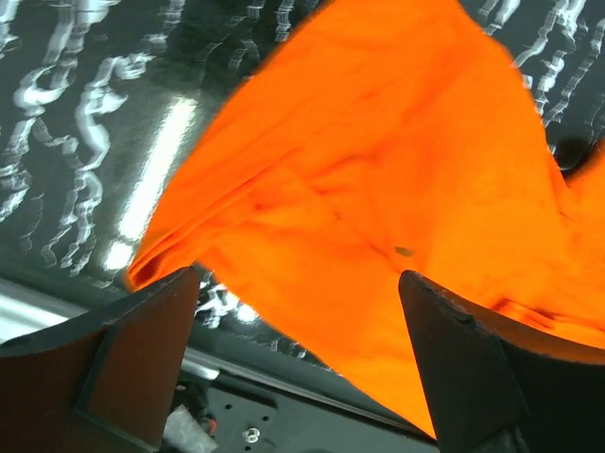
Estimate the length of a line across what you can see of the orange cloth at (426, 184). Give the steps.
Actual size ≈ 32.5 cm
Opposite edges: (335, 369), (496, 43)
Size in pixels = √((496 - 335)² + (369 - 43)²) = 364 px
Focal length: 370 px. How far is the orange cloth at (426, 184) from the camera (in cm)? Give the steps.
Depth = focal length · actual size / size in pixels = 370 · 32.5 / 364 = 33.0 cm
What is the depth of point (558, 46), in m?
0.314
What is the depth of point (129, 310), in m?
0.096
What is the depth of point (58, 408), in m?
0.065
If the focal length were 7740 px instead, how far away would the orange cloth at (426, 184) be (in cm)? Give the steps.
Depth = focal length · actual size / size in pixels = 7740 · 32.5 / 364 = 691.1 cm
